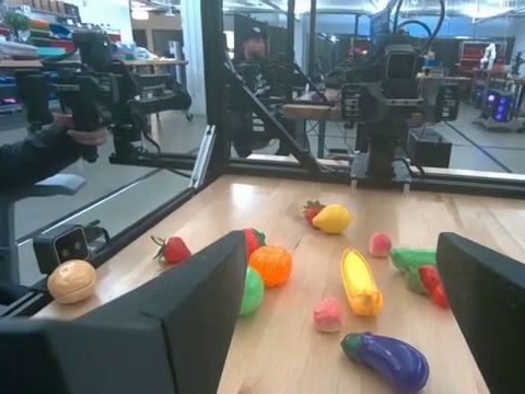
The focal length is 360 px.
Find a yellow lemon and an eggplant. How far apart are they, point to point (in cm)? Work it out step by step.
Yellow lemon: pixel (334, 218), depth ~ 53.2 cm
Eggplant: pixel (387, 355), depth ~ 28.8 cm
Difference across the image ~ 9.9 cm
Depth difference = 53.2 - 28.8 = 24.4 cm
Total distance = sqrt(difference across the image**2 + depth difference**2) = sqrt(9.9**2 + 24.4**2) = 26.3 cm
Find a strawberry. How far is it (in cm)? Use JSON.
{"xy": [174, 252], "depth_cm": 44.7}
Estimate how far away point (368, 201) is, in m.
0.68
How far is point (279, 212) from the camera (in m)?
0.62
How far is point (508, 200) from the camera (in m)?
0.70
